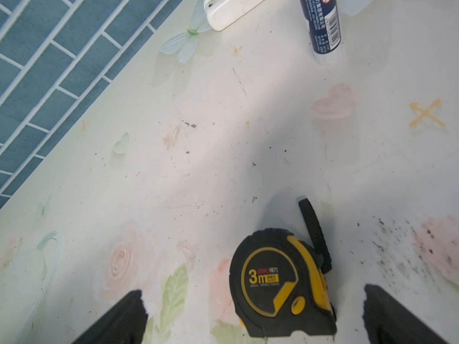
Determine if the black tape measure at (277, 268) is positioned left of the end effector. No
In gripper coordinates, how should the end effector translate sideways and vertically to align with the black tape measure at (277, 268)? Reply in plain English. The gripper should go 2cm right and 3cm down.
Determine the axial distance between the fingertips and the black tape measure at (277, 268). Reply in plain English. 4cm.
